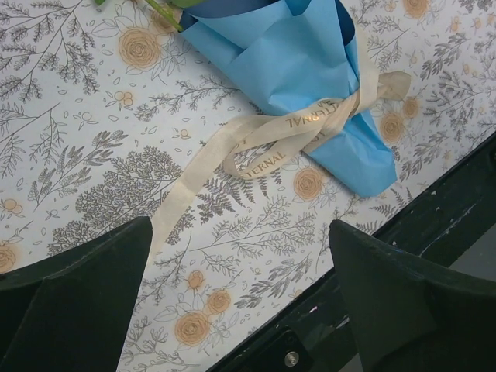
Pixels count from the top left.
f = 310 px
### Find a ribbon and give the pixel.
(263,139)

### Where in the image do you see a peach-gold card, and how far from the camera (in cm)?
I don't see any peach-gold card in this image.

